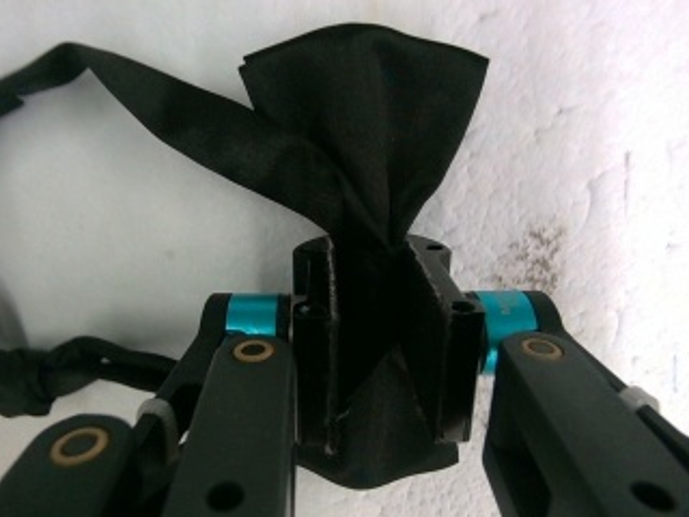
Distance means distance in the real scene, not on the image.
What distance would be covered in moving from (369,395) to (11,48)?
0.104 metres

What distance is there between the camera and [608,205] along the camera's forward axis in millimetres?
119

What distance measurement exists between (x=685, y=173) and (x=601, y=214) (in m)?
0.023

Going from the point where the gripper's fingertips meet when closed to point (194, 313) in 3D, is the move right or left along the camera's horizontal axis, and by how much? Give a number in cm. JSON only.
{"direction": "left", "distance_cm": 3.9}

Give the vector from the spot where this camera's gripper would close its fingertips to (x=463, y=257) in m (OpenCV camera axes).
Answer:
(0.027, -0.007, 0.004)

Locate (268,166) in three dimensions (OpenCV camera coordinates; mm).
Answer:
(-13, -15, 78)

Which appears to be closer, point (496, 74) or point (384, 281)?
point (384, 281)

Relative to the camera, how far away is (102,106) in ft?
0.329

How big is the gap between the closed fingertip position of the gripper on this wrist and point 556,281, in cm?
5.2

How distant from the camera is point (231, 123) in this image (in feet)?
0.251

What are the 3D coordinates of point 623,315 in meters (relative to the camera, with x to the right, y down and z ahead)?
(0.072, 0.015, 0.125)

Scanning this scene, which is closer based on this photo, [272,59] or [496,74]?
[272,59]

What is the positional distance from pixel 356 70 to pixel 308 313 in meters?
0.039

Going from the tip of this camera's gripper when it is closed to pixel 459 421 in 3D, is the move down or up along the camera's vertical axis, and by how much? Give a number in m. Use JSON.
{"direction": "down", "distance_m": 0.020}

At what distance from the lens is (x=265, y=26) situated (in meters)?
0.102

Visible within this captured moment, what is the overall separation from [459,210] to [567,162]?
2.9 cm

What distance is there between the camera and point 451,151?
0.084 meters

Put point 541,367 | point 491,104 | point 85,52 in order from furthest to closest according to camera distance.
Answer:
point 491,104
point 85,52
point 541,367

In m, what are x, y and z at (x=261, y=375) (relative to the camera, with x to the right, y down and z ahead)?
(-0.011, 0.016, 0.063)

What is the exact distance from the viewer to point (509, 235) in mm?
117

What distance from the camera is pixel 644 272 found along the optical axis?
0.124 m

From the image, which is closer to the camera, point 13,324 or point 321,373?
point 321,373

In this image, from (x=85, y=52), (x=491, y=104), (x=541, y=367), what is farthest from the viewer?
(x=491, y=104)

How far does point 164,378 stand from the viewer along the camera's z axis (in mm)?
90

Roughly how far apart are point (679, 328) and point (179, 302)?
12.9cm

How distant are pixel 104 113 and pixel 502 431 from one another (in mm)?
101

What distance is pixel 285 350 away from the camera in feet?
0.225
